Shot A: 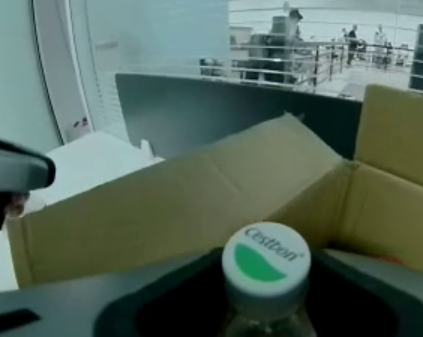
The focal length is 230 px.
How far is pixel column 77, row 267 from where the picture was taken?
about 0.136 m
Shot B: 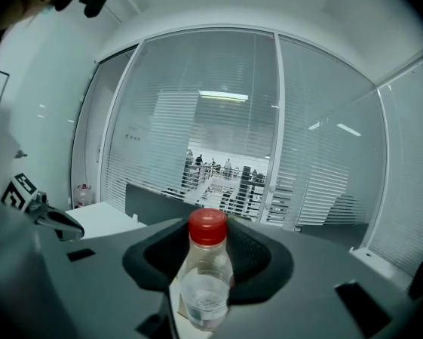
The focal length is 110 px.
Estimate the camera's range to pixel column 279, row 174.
about 0.556 m
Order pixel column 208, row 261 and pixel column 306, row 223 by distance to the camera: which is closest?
pixel column 208, row 261
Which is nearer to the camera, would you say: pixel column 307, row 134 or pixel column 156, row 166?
pixel column 307, row 134
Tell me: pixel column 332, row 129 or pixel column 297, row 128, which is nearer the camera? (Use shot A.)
pixel column 297, row 128
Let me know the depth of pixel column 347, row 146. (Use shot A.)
about 0.311 m
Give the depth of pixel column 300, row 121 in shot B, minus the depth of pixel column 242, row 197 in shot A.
0.340 m
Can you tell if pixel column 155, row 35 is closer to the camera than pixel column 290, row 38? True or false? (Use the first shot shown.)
false
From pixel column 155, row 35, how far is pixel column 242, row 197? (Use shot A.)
about 0.581 m
